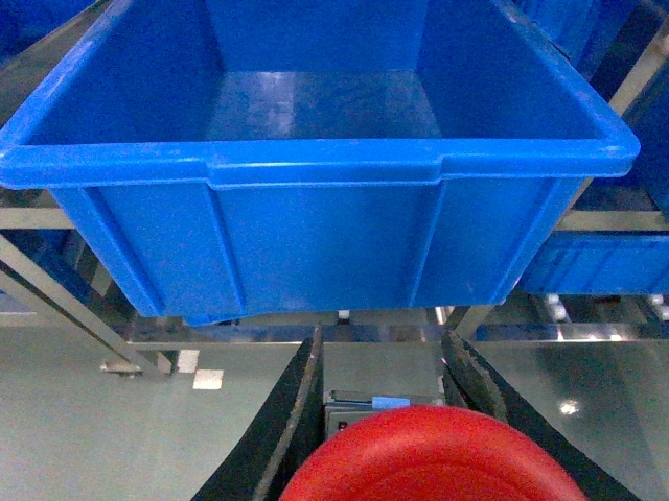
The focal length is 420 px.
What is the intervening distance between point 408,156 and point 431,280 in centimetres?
12.5

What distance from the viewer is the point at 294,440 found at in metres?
0.067

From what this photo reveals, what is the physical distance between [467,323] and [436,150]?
2.067 ft

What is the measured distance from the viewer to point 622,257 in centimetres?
76.4

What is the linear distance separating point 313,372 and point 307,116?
21.49 inches

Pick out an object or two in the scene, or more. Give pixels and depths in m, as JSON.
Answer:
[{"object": "red button", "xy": [434, 460], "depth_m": 0.059}]

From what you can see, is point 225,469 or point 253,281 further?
point 253,281

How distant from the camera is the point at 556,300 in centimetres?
90.9

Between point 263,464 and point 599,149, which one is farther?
point 599,149

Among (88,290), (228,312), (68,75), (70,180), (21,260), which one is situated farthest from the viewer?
(88,290)

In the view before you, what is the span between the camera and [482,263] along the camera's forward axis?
0.307 metres

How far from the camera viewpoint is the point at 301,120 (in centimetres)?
57.4

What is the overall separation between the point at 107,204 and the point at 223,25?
0.474 meters

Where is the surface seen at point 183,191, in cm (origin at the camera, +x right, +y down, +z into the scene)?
(-8.9, -3.9, 23.6)

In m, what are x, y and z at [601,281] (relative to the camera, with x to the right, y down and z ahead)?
(0.491, 0.039, 0.798)

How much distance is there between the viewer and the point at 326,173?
0.714ft

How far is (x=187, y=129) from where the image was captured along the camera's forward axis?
489mm

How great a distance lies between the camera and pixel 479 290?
1.100 feet
